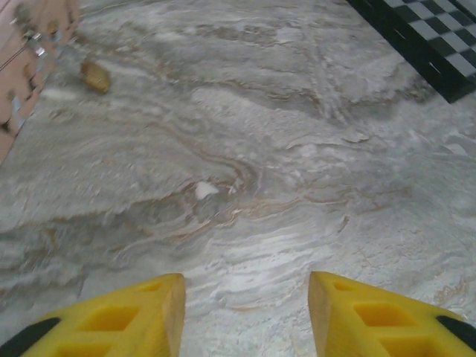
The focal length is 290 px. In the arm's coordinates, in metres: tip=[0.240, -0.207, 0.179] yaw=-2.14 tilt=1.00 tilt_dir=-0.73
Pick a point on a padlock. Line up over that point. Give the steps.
Padlock: pixel (94, 74)
Going straight down, the gripper lands at: (194, 324)
Gap right in the image ~ -0.124 m
Gap up in the image ~ 0.220 m
Image right, in the arm's axes = (cos(yaw), sin(yaw)) = (cos(-2.14), sin(-2.14)) = (-0.539, -0.842)
Image up, in the arm's axes = (-sin(yaw), cos(yaw)) = (0.842, -0.539)
Move = gap right * image right + gap up * image up = -0.124 * (-0.539, -0.842) + 0.220 * (0.842, -0.539) = (0.252, -0.014) m
Target = tip + move = (0.240, -0.207) + (0.252, -0.014) = (0.492, -0.221) m
Length of the move = sqrt(0.252**2 + (-0.014)**2) = 0.252 m
Lined up before moving (within 0.02 m)? 0.252 >= 0.02, so no
